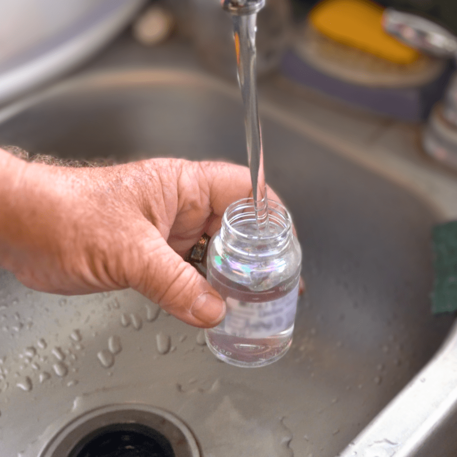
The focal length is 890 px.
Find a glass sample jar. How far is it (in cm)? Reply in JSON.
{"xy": [254, 284], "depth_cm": 47.8}
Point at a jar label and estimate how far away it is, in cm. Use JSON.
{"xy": [261, 316], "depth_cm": 47.4}
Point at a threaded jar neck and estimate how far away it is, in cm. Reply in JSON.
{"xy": [249, 234], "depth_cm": 48.6}
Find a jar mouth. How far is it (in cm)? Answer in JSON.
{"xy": [248, 215], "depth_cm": 49.9}
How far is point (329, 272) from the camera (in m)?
0.672
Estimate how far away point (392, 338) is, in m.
0.625
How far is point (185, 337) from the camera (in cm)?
55.6
